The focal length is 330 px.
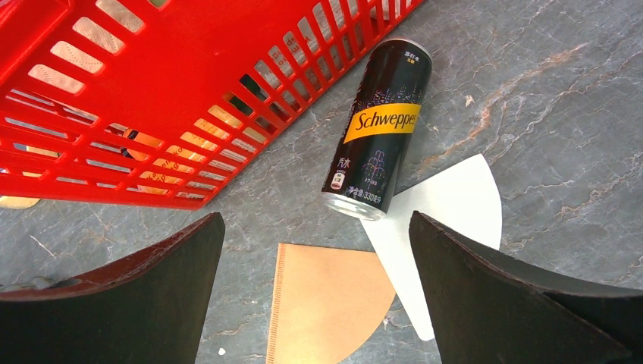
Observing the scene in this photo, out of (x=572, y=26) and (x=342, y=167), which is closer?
(x=342, y=167)

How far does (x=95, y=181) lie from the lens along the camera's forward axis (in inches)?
9.08

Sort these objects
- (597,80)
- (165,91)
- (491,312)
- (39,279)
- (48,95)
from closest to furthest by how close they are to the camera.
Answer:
(491,312) → (48,95) → (165,91) → (597,80) → (39,279)

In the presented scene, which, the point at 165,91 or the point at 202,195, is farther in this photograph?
the point at 202,195

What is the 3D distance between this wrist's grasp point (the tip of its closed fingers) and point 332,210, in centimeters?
15.9

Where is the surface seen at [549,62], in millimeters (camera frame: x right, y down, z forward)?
(197, -103, 278)

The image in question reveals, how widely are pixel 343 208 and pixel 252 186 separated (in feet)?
0.417

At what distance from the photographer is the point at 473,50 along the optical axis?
0.994 ft

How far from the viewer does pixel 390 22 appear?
315mm

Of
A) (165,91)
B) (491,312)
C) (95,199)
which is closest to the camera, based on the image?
(491,312)

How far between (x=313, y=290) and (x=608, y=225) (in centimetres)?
23.2

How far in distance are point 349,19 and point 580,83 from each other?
0.644ft

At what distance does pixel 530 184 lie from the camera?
0.258 metres

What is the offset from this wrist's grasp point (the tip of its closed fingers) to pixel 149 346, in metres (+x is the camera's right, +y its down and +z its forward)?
(-0.042, 0.025, -0.065)

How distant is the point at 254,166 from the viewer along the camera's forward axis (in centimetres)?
34.9

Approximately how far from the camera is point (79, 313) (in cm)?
6.1

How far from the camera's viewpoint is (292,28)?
235 mm

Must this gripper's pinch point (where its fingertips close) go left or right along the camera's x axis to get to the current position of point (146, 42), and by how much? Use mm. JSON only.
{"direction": "left", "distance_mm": 92}

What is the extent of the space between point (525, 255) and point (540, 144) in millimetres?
91

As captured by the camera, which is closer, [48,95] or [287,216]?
[48,95]

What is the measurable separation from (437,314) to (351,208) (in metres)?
0.137

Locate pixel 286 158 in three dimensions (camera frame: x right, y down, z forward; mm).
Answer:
(-34, -25, 339)

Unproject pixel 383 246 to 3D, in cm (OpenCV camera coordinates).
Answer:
(5.4, 5.5, 28.2)

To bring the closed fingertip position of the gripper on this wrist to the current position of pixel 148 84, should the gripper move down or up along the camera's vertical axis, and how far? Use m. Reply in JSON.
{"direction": "up", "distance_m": 0.077}

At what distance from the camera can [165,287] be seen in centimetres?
9.4

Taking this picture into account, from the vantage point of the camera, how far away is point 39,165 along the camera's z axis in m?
0.188

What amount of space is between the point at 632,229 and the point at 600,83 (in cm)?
11.8
